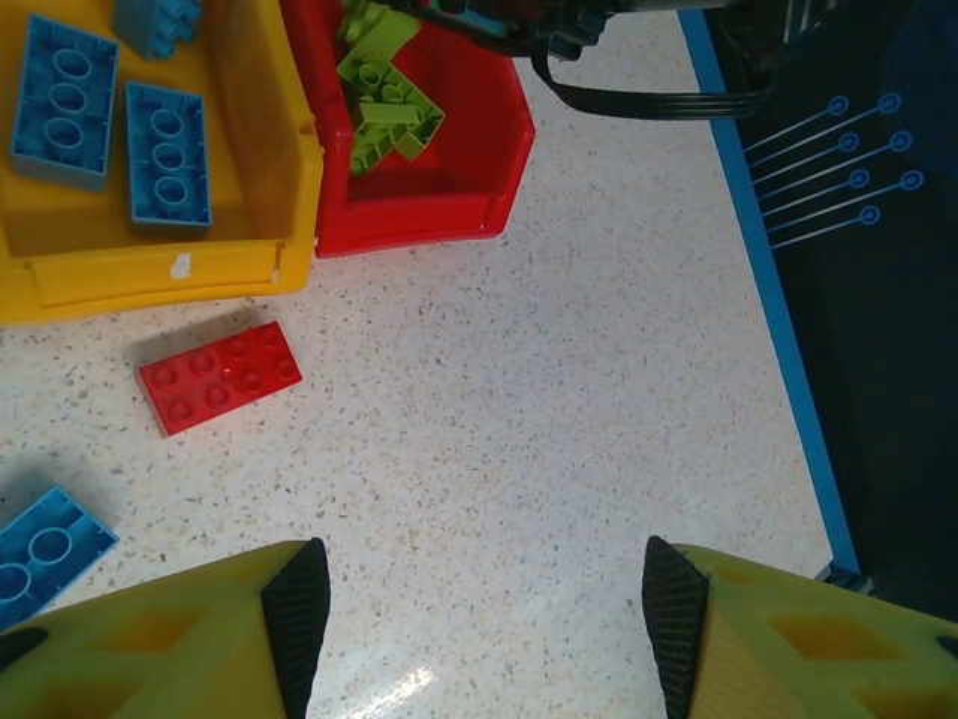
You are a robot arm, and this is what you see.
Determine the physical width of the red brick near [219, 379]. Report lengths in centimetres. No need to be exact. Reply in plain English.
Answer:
The breadth of the red brick near [219, 379] is about 3 centimetres.
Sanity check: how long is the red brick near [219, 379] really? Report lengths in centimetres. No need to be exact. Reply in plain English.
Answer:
Tip to tip, the red brick near [219, 379] measures about 6 centimetres.
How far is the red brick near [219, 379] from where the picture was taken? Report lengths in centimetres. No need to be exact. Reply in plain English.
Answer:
From where the picture was taken, the red brick near [219, 379] is about 26 centimetres away.
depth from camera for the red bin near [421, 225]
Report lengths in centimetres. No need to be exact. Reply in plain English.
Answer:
The distance between the lens and the red bin near [421, 225] is 32 centimetres.
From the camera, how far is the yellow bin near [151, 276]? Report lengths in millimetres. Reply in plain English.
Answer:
The z-distance from the camera to the yellow bin near [151, 276] is 235 millimetres.
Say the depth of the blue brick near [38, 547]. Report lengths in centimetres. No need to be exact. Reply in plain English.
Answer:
The distance from the camera to the blue brick near [38, 547] is 21 centimetres.
